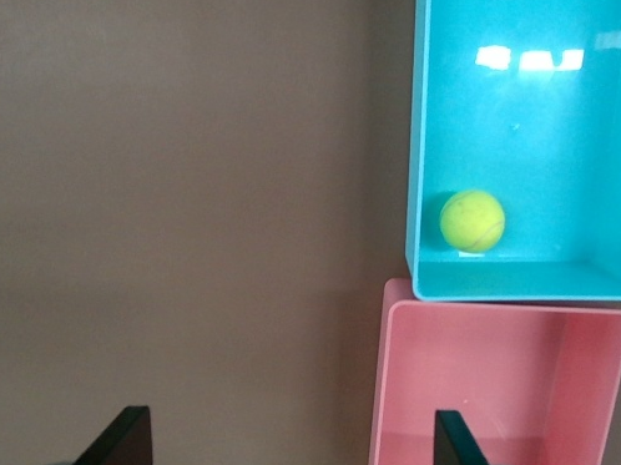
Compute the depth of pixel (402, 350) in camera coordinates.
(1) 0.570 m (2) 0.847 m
1
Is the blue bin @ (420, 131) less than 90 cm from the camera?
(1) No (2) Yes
2
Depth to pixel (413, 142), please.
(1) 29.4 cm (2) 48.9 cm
2
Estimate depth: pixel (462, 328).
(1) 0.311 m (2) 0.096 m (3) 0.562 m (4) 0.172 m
3
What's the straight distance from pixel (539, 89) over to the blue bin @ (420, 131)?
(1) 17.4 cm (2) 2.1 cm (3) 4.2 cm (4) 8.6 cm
1
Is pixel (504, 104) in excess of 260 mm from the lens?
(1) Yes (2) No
1
